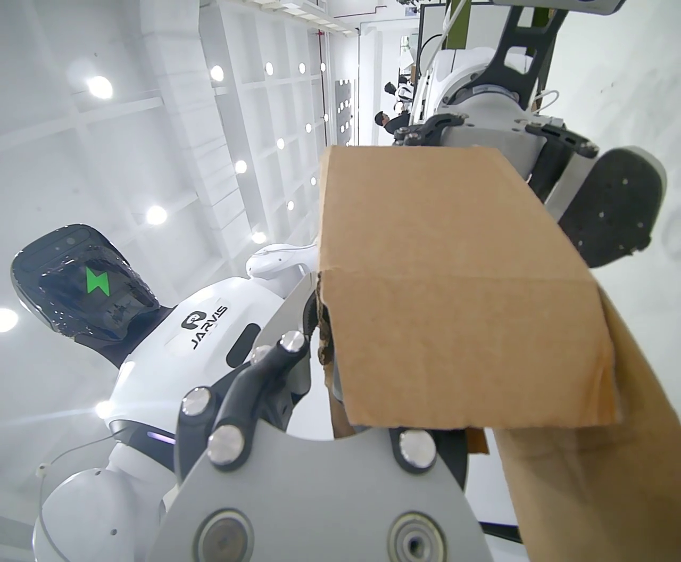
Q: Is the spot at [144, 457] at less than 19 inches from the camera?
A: yes
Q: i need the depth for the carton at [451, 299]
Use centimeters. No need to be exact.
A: 7 centimeters
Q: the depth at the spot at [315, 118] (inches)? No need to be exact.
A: 247 inches
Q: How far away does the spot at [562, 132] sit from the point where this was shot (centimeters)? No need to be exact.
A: 13 centimeters
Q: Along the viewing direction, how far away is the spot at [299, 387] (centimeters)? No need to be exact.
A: 8 centimeters
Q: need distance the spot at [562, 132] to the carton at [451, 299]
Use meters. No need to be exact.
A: 0.14 meters
